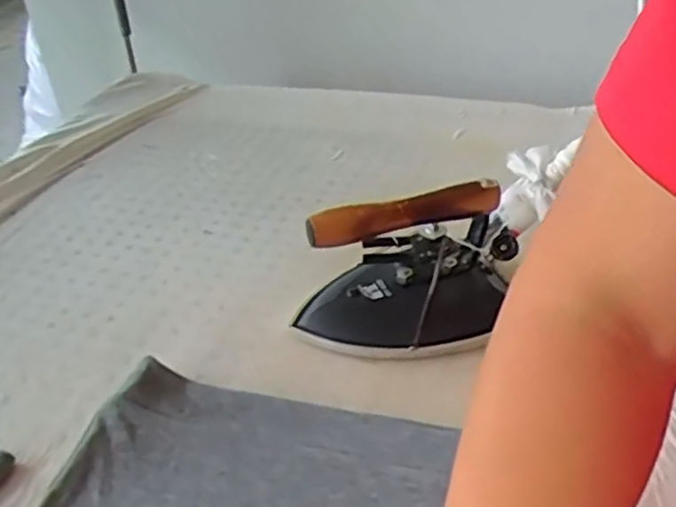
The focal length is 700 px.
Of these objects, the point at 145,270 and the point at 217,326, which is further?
the point at 145,270

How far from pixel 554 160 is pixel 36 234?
59.9cm

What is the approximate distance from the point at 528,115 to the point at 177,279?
0.542 m

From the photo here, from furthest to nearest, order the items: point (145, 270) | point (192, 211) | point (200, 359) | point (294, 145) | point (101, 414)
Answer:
point (294, 145) > point (192, 211) > point (145, 270) > point (200, 359) > point (101, 414)

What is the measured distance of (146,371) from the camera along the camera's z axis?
563 mm

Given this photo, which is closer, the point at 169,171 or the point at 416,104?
the point at 169,171

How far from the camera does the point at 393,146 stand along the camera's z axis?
37.16 inches

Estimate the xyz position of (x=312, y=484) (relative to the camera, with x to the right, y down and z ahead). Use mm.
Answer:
(-18, 164, 492)

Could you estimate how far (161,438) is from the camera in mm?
535

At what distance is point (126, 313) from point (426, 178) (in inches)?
16.46

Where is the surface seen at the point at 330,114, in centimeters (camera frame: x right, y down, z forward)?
(-1.1, -21.1, 105.4)

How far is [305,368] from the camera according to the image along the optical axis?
0.592 m

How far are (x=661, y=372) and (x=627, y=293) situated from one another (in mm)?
50

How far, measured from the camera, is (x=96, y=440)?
1.738 ft

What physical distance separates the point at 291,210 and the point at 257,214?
40 mm

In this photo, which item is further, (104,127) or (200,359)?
(104,127)

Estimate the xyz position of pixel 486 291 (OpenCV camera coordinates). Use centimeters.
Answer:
(13.6, 3.4, 63.5)

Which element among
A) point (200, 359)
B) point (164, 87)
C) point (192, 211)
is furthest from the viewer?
point (164, 87)

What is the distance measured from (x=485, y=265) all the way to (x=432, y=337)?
103mm

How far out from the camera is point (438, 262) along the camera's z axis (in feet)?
2.096

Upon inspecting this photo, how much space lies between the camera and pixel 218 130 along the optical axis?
104.0 cm

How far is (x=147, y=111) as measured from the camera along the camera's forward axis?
3.760 feet

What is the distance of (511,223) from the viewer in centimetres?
64.1
